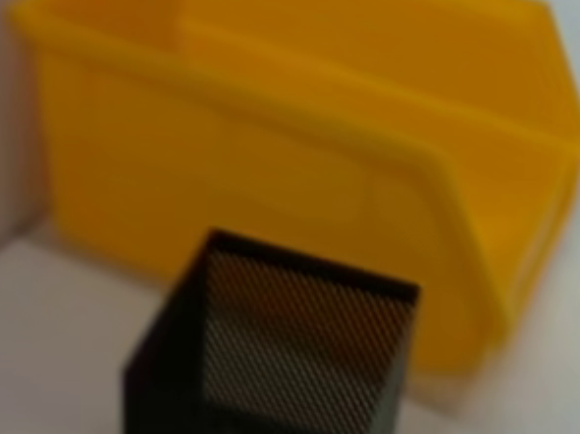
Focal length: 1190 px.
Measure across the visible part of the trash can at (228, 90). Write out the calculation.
Real size ≈ 25.4 cm
Endpoints: (17, 0), (561, 232)
Size in the image = √((561 − 17)² + (232 − 0)²) = 591 px
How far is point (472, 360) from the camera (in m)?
0.471
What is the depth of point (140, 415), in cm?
33.7
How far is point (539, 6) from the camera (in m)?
0.525
